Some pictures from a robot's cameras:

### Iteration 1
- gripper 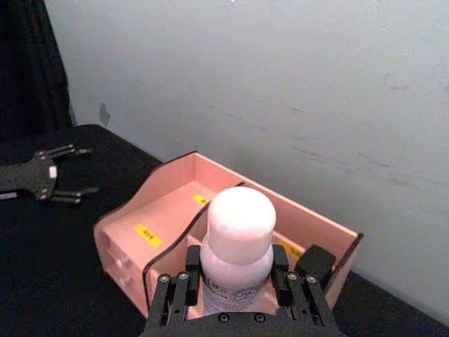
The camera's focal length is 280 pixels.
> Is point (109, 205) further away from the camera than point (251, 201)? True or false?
true
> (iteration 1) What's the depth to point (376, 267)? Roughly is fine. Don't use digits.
sixteen inches

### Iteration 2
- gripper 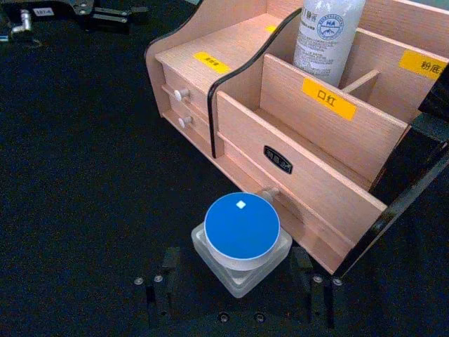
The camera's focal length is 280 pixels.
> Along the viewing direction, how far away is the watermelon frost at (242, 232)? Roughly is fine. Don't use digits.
eight inches
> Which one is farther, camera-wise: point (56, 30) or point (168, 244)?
point (56, 30)
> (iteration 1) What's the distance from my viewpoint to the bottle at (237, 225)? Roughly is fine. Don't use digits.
five inches
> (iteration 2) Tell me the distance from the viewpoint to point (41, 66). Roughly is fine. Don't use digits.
eighteen inches
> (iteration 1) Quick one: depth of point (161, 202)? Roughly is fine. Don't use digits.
seventeen inches
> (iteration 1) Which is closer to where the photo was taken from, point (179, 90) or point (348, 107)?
point (348, 107)
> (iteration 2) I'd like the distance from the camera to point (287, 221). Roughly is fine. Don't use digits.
ten inches
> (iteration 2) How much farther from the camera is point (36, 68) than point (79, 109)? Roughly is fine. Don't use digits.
three inches
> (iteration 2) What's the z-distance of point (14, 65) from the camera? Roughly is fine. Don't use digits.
eighteen inches
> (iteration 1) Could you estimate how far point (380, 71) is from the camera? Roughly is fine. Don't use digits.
thirteen inches
